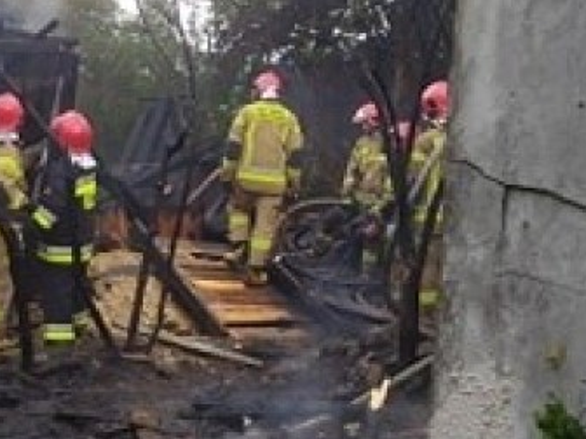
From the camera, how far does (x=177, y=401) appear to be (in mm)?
9438

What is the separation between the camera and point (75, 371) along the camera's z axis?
32.6 ft

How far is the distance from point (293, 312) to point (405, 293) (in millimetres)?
3777

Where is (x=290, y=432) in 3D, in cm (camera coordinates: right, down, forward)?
(-2, 136, 812)

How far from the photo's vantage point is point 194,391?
32.2ft

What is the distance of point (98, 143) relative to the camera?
62.1ft

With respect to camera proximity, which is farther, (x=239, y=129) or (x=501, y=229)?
(x=239, y=129)

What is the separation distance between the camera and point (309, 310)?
12.5 metres

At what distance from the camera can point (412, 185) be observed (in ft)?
36.6

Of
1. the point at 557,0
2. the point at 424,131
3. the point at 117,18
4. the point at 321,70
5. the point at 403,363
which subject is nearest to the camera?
the point at 557,0

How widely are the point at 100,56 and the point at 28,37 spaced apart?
7.86m

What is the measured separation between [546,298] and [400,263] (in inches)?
300

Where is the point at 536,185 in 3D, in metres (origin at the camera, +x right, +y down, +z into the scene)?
(0.64, -0.09, 3.41)

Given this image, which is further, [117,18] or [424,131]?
[117,18]

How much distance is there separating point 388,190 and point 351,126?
598 centimetres

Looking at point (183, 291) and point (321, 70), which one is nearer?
point (183, 291)

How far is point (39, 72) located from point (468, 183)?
370 inches

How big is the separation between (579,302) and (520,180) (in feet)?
1.24

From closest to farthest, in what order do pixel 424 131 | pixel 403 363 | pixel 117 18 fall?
pixel 403 363 < pixel 424 131 < pixel 117 18

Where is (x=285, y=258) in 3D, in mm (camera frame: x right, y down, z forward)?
(-89, 427, 13827)

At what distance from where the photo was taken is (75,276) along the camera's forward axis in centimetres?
1026

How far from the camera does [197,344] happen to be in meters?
10.9

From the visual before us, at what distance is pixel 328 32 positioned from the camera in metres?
17.3
